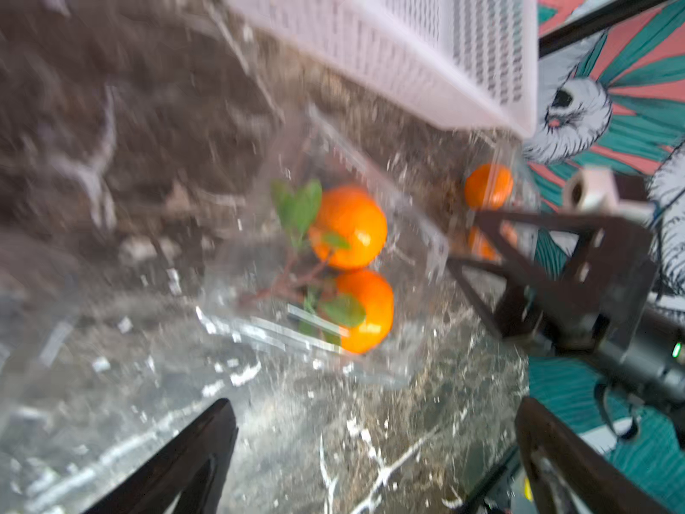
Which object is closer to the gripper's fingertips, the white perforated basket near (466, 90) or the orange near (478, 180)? The white perforated basket
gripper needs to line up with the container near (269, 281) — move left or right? Left
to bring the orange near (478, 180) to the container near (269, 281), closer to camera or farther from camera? Closer
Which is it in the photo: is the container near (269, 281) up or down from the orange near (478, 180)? Down
